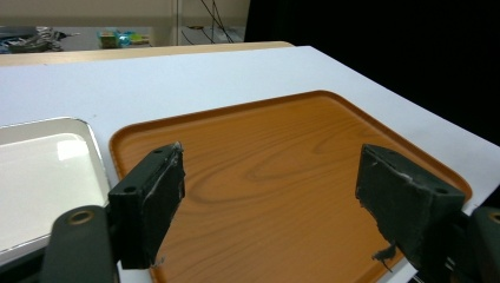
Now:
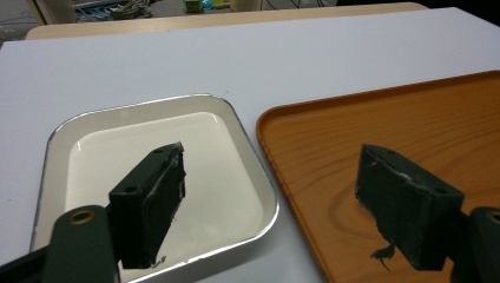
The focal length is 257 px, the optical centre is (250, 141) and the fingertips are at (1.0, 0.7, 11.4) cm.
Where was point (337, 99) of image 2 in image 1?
[190, 115]
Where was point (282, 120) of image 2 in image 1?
[138, 135]
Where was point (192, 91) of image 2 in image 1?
[55, 115]
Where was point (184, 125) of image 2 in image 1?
[43, 145]
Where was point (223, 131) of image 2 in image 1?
[81, 148]
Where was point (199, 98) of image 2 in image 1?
[59, 121]
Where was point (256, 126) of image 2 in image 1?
[109, 142]
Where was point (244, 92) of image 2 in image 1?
[109, 115]
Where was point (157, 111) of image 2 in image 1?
[15, 134]
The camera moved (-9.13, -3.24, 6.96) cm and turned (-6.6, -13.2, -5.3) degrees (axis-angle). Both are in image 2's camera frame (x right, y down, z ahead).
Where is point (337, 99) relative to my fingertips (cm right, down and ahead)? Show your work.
Same point in image 1: (190, 115)
Lens distortion: small
Corrected for the turn = (190, 115) rotated by (6.6, 13.2, 5.3) degrees = (254, 83)
Parallax in x = 254 - 337 = -83 px
Pixels from centre = 254 - 250 = 4 px
Depth = (focal length * move right - pixels from centre * move ahead) / parallax = (257 * (-9.13) - 4 * 6.96) / (-83) = (-2346.41 - 27.84) / (-83) = -2374.25 / (-83) = 28.6 cm
Right of the camera = (x - centre x) * depth / focal length = (337 - 250) * 28.6 / 257 = 9.7 cm
Down from the camera = (y - centre y) * depth / focal length = (99 - 141) * 28.6 / 257 = -4.7 cm
Offset = (right, down, depth) - fingertips = (9.7, -4.7, 28.6) - (1.0, 0.7, 11.4) = (8.7, -5.4, 17.2) cm
Is that point where the fingertips would close? no
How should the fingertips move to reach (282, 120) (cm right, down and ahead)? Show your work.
Same point in image 1: (138, 135)
Lens distortion: small
Corrected for the turn = (138, 135) rotated by (6.6, 13.2, 5.3) degrees = (205, 99)
Parallax in x = 205 - 282 = -77 px
Pixels from centre = 205 - 250 = -45 px
Depth = (focal length * move right - pixels from centre * move ahead) / parallax = (257 * (-9.13) - (-45) * 6.96) / (-77) = (-2346.41 - (-313.2)) / (-77) = -2033.21 / (-77) = 26.4 cm
Right of the camera = (x - centre x) * depth / focal length = (282 - 250) * 26.4 / 257 = 3.3 cm
Down from the camera = (y - centre y) * depth / focal length = (120 - 141) * 26.4 / 257 = -2.2 cm
Offset = (right, down, depth) - fingertips = (3.3, -2.2, 26.4) - (1.0, 0.7, 11.4) = (2.3, -2.9, 15.0) cm
Is that point where the fingertips would close? no
